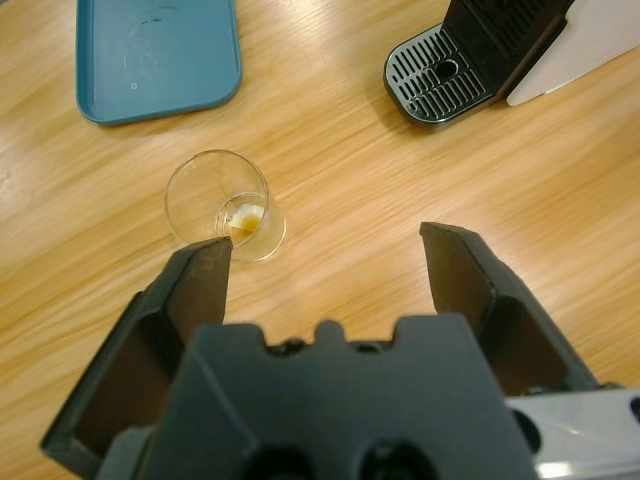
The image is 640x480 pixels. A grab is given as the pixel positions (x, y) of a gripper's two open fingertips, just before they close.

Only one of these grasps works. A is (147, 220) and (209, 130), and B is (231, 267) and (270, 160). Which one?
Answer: B

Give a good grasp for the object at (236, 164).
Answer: [[193, 257], [265, 164]]

